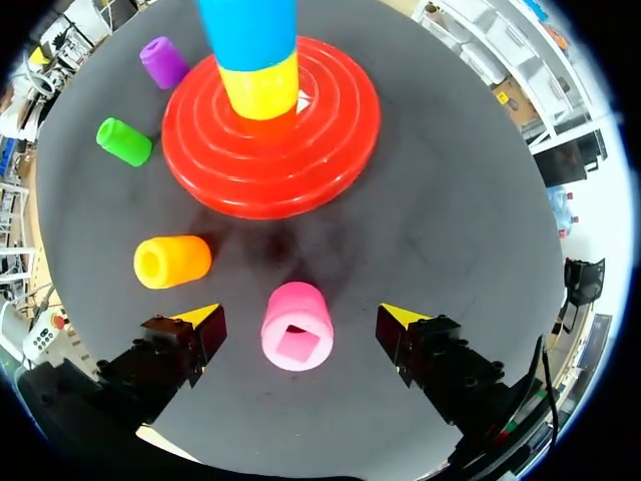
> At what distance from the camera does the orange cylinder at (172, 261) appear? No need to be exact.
9 centimetres
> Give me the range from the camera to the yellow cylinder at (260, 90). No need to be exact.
9 centimetres
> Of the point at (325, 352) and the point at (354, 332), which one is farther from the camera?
the point at (354, 332)
